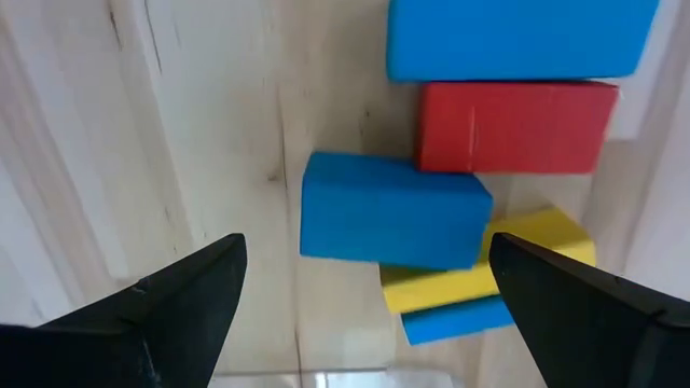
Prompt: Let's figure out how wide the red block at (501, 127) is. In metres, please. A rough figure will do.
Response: That'd be about 0.03 m.

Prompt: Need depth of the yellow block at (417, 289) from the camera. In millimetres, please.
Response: It's 127 mm away.

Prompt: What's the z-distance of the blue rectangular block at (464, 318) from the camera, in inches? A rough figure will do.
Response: The blue rectangular block at (464, 318) sits about 5 in away.

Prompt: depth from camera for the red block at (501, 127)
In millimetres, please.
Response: Close to 112 mm.

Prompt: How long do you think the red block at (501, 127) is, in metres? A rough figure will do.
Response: 0.06 m, roughly.

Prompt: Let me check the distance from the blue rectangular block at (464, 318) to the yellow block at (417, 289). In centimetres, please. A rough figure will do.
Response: roughly 2 cm

